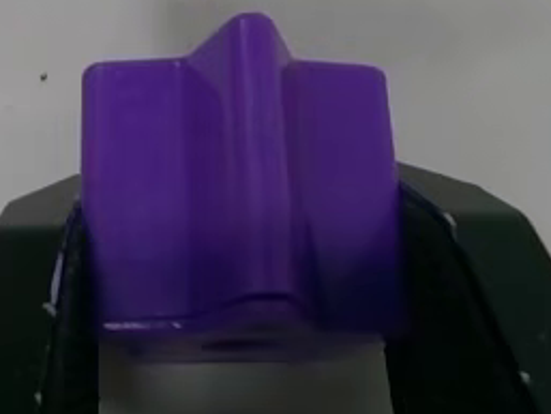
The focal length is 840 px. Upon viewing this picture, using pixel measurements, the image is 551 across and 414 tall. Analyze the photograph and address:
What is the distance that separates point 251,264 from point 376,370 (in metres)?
0.033

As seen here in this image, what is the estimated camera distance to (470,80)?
115mm

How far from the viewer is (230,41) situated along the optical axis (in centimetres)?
7.8

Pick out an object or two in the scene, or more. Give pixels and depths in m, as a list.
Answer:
- glossy ridged purple block (239, 187): 0.075 m

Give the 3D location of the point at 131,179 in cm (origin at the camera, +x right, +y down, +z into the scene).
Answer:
(-1.4, -0.3, 8.0)

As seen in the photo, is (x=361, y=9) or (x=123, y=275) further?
(x=361, y=9)

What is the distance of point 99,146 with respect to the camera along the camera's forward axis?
0.266 feet

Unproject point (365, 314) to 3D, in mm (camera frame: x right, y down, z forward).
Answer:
(8, 10, 80)

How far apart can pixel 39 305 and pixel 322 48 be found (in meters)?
0.060

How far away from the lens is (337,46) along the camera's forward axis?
0.113 metres

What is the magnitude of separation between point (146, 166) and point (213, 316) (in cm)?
1.6

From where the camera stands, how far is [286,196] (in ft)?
0.245

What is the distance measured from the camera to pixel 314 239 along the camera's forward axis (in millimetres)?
80

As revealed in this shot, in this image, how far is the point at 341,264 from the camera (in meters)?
0.080

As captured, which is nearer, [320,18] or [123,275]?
[123,275]

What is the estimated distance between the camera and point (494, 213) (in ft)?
0.263

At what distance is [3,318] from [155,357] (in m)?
0.026
